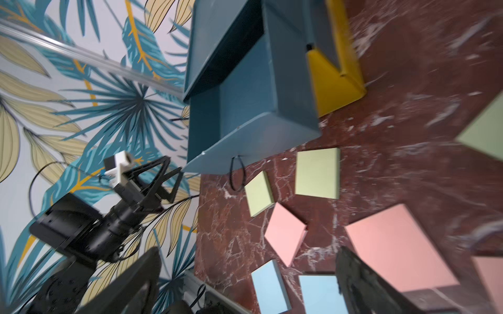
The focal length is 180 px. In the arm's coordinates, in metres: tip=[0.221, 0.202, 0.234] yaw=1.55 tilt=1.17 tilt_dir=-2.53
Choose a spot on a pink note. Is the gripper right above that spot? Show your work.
Pink note: at (392, 243)
Where the gripper would land: (393, 242)
Offset right in the image ~ -0.001 m
Offset up in the image ~ -0.001 m
Image right, in the arm's axes = (cos(yaw), sin(yaw)) = (cos(1.55), sin(1.55)) = (0.021, 1.000)
Image up, in the arm's axes = (-sin(yaw), cos(yaw)) = (-1.000, 0.021)
Move = offset right * image right + offset up * image up = -0.001 * (0.021, 1.000) + (-0.001) * (-1.000, 0.021) = (0.001, -0.001) m
New position = tip + move = (0.221, 0.202) + (0.001, -0.001) = (0.222, 0.201) m
Distance to move = sqrt(0.001**2 + (-0.001)**2) = 0.001 m
Lined up (within 0.02 m)? 0.001 < 0.02, so yes
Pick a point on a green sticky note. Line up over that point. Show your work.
Green sticky note: at (317, 171)
Where the gripper would land: (393, 242)
Offset right in the image ~ -0.085 m
Offset up in the image ~ 0.101 m
Image right, in the arm's axes = (cos(yaw), sin(yaw)) = (cos(1.55), sin(1.55)) = (0.021, 1.000)
Image up, in the arm's axes = (-sin(yaw), cos(yaw)) = (-1.000, 0.021)
Move = offset right * image right + offset up * image up = -0.085 * (0.021, 1.000) + 0.101 * (-1.000, 0.021) = (-0.103, -0.083) m
New position = tip + move = (0.221, 0.202) + (-0.103, -0.083) = (0.118, 0.119) m
Distance to move = sqrt((-0.103)**2 + (-0.083)**2) = 0.132 m
Lined up already (within 0.02 m)? 0.132 >= 0.02, so no
